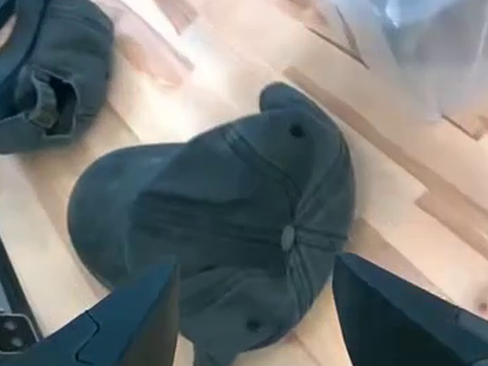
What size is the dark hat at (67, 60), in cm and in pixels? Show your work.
Real size ~ 18.0 cm
Endpoints: (13, 152), (98, 9)
Size in pixels = sqrt((98 - 13)**2 + (152 - 9)**2) = 166 px
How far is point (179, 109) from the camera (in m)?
0.42
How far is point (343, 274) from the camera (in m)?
0.10
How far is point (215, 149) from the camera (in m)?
0.28
